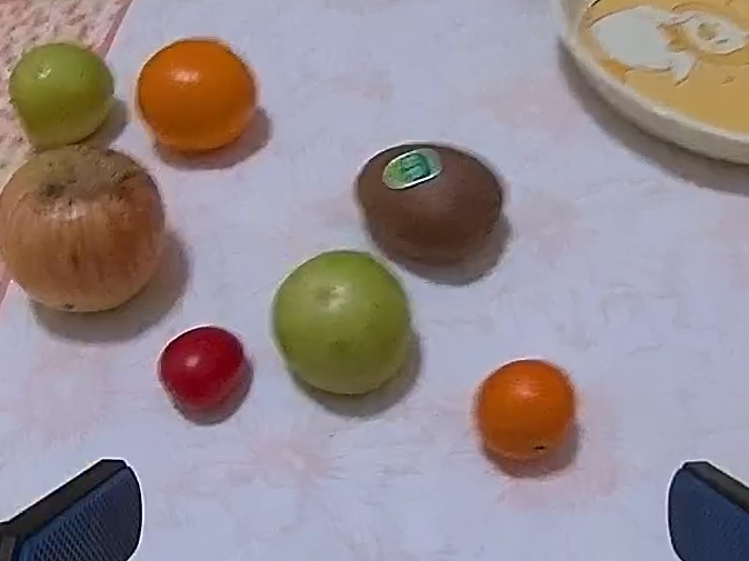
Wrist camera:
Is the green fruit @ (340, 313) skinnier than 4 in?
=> yes
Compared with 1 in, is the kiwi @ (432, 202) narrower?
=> no
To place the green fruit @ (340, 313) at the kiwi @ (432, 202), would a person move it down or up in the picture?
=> up
